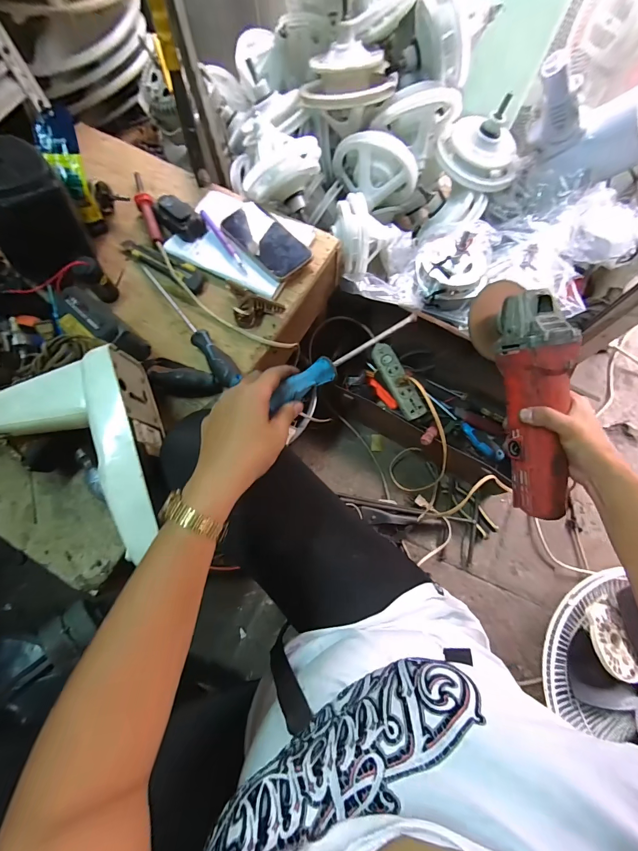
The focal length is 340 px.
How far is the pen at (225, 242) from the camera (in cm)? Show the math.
Opposite edges: (200, 211), (246, 272)
Real size across the view ≈ 12.7 cm
Size in pixels = √((246 − 200)² + (272 − 211)²) = 76 px
Distance from the camera = focal length × real size ÷ size in pixels = 340 × 12.7 ÷ 76 = 56.8 cm
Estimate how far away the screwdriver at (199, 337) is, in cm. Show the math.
Opposite edges: (146, 266), (225, 389)
Real size across the view ≈ 22.3 cm
Size in pixels = √((225 − 146)² + (389 − 266)²) = 146 px
Distance from the camera = focal length × real size ÷ size in pixels = 340 × 22.3 ÷ 146 = 51.9 cm
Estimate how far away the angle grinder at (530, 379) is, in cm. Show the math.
Opposite edges: (502, 282), (562, 517)
Real size across the view ≈ 27.7 cm
Size in pixels = √((562 − 502)² + (517 − 282)²) = 243 px
Distance from the camera = focal length × real size ÷ size in pixels = 340 × 27.7 ÷ 243 = 38.8 cm
